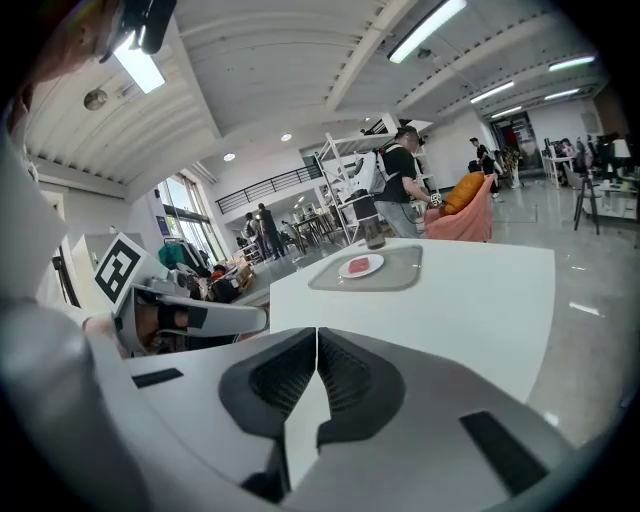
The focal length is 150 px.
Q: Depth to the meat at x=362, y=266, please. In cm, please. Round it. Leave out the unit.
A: 47
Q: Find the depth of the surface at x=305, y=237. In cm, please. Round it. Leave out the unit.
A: 408
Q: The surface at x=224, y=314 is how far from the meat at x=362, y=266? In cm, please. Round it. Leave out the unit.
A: 41
